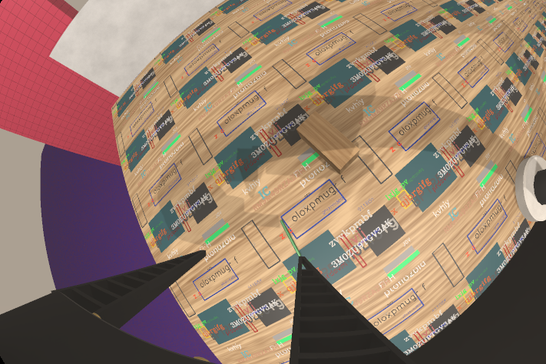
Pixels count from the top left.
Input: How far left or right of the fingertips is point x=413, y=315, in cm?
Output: Right: 16.4 cm
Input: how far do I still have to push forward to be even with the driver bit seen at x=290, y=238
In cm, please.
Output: 8.6 cm
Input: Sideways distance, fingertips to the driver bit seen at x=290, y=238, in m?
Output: Right: 0.023 m
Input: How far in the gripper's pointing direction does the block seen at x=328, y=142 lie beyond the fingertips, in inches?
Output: 2.8 in
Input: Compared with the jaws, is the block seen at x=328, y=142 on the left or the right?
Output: Right
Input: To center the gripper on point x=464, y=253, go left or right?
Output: Right
